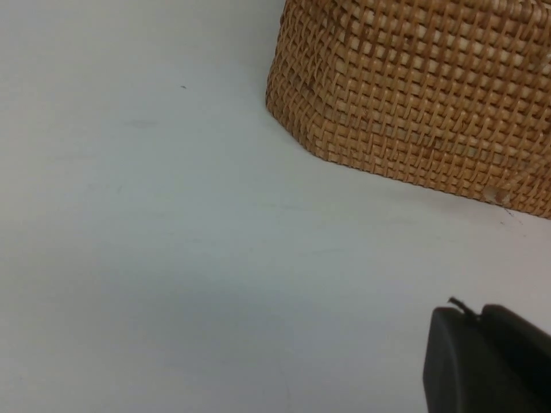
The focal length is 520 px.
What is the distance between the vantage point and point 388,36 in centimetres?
25.8

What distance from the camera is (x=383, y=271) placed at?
0.866ft

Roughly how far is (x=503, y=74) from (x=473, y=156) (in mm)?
50

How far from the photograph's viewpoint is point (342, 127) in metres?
0.297

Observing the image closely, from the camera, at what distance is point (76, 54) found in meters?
0.341

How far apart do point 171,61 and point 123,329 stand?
212 mm

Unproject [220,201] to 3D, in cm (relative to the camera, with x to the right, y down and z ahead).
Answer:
(-2.9, -0.3, 27.3)

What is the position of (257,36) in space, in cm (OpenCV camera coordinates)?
(-1.4, -13.4, 40.9)

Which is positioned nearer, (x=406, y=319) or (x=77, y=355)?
(x=77, y=355)

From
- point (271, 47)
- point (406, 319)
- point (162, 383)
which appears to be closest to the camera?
point (162, 383)

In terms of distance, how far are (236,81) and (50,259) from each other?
7.29 inches

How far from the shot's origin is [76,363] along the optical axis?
0.197 metres

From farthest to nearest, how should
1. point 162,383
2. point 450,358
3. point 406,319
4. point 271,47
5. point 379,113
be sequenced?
point 271,47 > point 379,113 > point 406,319 > point 162,383 > point 450,358

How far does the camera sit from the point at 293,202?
0.285 metres

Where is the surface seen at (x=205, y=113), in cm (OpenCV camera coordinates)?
(-4.4, -5.8, 32.5)

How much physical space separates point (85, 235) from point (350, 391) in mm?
137

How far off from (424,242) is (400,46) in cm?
10.4

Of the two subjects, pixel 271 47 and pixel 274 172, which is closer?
pixel 274 172

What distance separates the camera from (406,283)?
262mm

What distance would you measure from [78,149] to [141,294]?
100 mm

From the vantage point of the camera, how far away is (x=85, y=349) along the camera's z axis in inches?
7.96

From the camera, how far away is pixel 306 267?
0.836 feet

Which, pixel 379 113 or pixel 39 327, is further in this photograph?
pixel 379 113
